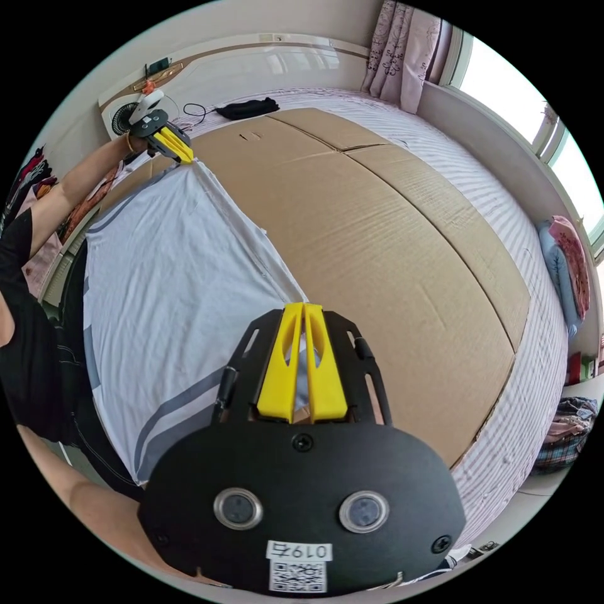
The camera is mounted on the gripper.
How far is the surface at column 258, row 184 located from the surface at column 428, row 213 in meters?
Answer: around 0.566 metres
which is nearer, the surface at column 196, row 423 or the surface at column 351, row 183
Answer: the surface at column 196, row 423
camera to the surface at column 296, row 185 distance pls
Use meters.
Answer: around 0.471 metres
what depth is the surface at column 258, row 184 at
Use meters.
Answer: around 0.471 metres
